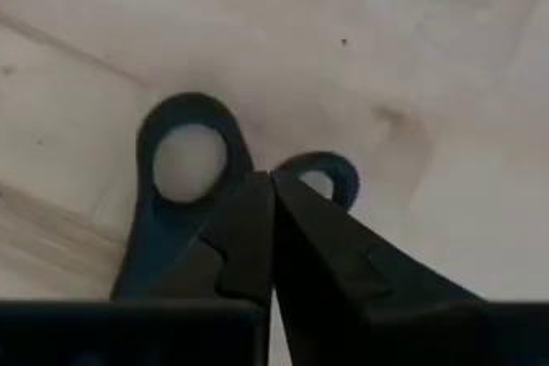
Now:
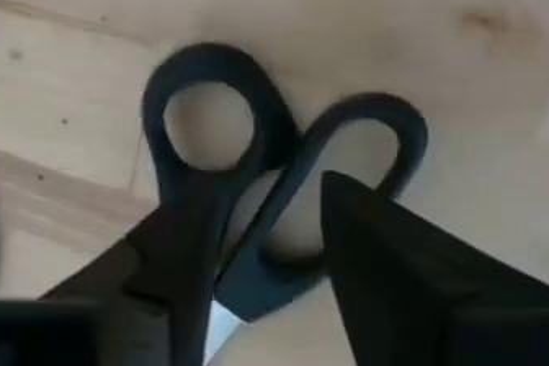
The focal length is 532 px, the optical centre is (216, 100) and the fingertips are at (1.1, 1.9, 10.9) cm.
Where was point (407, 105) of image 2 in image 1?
[347, 163]
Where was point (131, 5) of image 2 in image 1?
[129, 50]
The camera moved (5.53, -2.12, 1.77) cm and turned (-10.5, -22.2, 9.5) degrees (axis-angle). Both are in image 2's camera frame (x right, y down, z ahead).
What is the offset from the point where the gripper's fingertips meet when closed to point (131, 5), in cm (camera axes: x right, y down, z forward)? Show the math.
Same point in image 1: (129, 50)
Lens distortion: small
Without the rotation = (129, 50) rotated by (10.5, 22.2, -9.5) degrees = (322, -55)
Disparity in x = 322 - 131 = 191 px
Pixels from centre = 322 - 216 = 106 px
Depth = (focal length * move right - pixels from centre * move ahead) / disparity = (532 * 5.53 - 106 * 1.77) / 191 = (2941.96 - 187.62) / 191 = 2754.34 / 191 = 14.4 cm
Right of the camera = (x - centre x) * depth / focal length = (131 - 216) * 14.4 / 532 = -2.3 cm
Down from the camera = (y - centre y) * depth / focal length = (5 - 100) * 14.4 / 532 = -2.6 cm
Offset = (right, down, depth) - fingertips = (-2.3, -2.6, 14.4) - (1.1, 1.9, 10.9) = (-3.4, -4.5, 3.5) cm
Between the fingers? no
